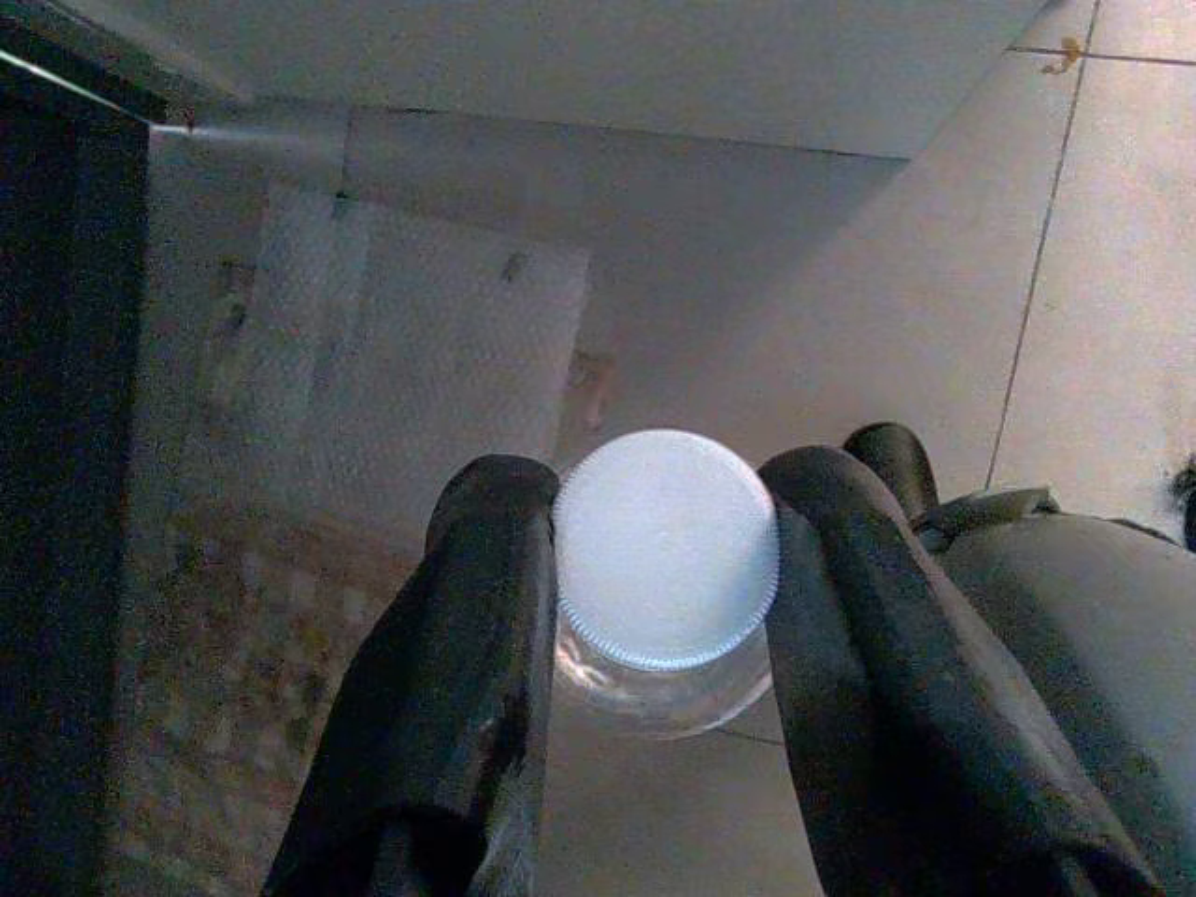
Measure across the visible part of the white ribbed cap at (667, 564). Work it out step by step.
Physical size ≈ 2.8 cm
Edges: (659, 430), (675, 670)
Apparent size = √((675 - 659)² + (670 - 430)²) = 241 px
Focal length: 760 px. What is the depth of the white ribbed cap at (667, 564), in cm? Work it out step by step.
Depth = focal length × physical size / apparent size = 760 × 2.8 / 241 = 8.8 cm
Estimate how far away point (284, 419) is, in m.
0.678
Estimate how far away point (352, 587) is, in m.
0.682
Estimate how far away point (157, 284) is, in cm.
68.8
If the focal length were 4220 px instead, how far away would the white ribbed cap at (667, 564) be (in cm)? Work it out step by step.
Depth = focal length × physical size / apparent size = 4220 × 2.8 / 241 = 49.0 cm
